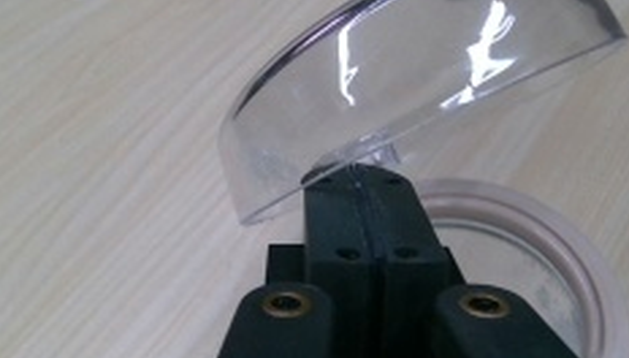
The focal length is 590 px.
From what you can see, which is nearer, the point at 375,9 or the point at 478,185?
the point at 375,9

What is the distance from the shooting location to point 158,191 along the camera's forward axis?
0.971ft

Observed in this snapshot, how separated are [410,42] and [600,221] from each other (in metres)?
0.183

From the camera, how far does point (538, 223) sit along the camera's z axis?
0.154 metres

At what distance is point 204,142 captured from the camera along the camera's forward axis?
1.030 ft

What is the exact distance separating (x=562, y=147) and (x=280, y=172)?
213 mm

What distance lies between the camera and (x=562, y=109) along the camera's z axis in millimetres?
301

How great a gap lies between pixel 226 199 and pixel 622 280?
179 mm

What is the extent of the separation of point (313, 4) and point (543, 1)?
27.6 centimetres

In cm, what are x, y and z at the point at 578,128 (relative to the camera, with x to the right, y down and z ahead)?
(13.0, -2.4, 29.2)

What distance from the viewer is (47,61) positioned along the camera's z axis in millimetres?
373

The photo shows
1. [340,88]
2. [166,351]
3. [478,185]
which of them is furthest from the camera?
[166,351]

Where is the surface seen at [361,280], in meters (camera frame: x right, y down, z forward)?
(0.007, 0.015, 0.084)

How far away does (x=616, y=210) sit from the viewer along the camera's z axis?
26.0 cm

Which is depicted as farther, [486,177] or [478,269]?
[486,177]

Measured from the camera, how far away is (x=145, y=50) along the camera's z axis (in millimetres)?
369

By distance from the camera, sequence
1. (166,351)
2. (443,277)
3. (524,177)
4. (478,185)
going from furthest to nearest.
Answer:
(524,177), (166,351), (478,185), (443,277)

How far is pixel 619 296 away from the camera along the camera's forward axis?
13.8 cm

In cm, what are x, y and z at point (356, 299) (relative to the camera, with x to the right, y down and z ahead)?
(0.6, 1.7, 8.4)

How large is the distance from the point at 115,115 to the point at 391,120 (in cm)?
26.2

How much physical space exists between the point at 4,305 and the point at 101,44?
0.596 feet

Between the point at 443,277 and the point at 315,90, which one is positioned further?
the point at 315,90

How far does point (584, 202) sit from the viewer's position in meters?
0.265
